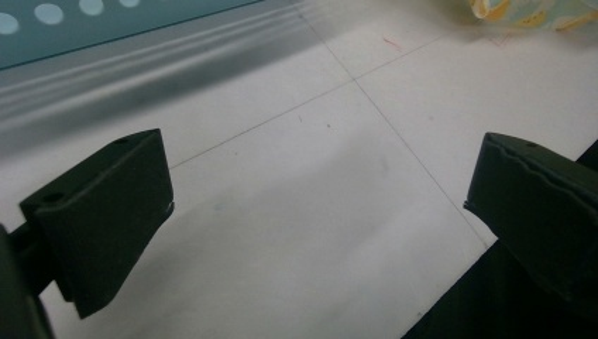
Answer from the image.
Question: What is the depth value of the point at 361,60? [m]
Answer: 0.179 m

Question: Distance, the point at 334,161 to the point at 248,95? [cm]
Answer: 5.4 cm

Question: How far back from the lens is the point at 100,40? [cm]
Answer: 14.1 cm

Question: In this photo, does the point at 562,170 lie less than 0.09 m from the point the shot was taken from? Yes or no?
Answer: yes

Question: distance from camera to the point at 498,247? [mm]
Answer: 148 mm

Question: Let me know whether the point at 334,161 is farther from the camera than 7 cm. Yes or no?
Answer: yes

